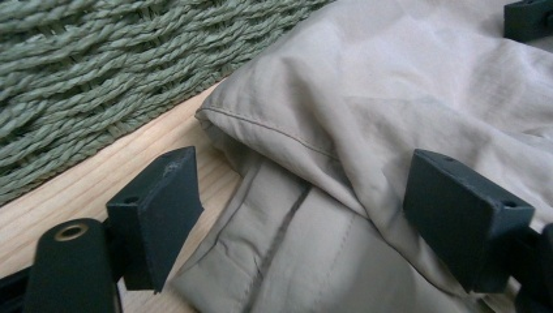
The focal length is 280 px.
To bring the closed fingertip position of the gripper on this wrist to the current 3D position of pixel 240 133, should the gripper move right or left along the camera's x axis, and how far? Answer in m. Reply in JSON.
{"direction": "left", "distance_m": 0.022}

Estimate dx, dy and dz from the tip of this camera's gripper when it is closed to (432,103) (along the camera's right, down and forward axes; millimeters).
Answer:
(54, -29, 2)

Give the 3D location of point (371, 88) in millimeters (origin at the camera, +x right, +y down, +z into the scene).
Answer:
(38, -28, 113)

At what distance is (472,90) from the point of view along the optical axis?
5.59 inches

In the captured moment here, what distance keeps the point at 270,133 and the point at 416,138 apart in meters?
0.05

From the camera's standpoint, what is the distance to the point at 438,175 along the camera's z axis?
3.07 inches

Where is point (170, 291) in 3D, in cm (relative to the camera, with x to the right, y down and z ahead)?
(-3.6, 4.5, 9.4)

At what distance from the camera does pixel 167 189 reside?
73 mm

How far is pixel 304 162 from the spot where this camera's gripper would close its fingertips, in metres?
0.02

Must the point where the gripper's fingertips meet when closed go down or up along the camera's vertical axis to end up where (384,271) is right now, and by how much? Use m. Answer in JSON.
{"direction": "down", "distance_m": 0.032}

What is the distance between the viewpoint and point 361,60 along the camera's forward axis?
12.2 cm

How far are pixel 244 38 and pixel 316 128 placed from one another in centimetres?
6.2

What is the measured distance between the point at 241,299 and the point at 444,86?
0.431 ft

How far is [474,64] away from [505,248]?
12.6cm

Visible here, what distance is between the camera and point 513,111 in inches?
5.02

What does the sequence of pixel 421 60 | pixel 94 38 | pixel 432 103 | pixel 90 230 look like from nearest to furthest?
pixel 90 230, pixel 94 38, pixel 432 103, pixel 421 60

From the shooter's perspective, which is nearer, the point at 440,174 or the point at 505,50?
the point at 440,174

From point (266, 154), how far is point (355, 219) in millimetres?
40

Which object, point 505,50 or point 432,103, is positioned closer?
point 432,103

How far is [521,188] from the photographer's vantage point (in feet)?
0.31

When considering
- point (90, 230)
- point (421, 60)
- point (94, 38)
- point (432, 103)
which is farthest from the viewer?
point (421, 60)

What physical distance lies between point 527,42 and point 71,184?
24.9 cm

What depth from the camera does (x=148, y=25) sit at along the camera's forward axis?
0.09 metres

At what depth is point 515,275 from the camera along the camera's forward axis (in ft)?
0.21

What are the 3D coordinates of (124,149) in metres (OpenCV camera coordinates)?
(-0.062, -0.003, 0.115)

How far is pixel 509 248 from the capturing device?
65 millimetres
